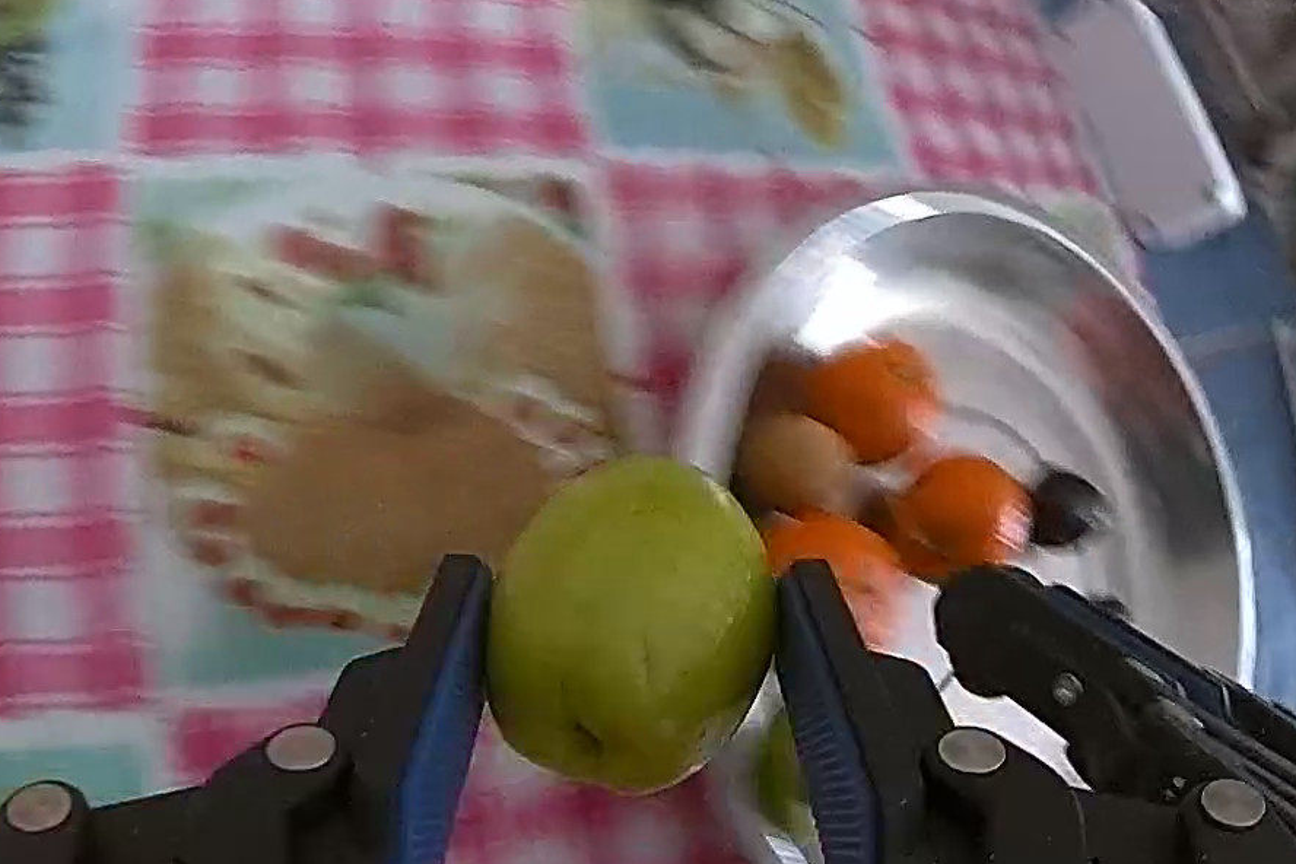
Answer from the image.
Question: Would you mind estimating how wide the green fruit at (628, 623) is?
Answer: 3.7 centimetres

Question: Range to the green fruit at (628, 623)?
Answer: 10.5 centimetres

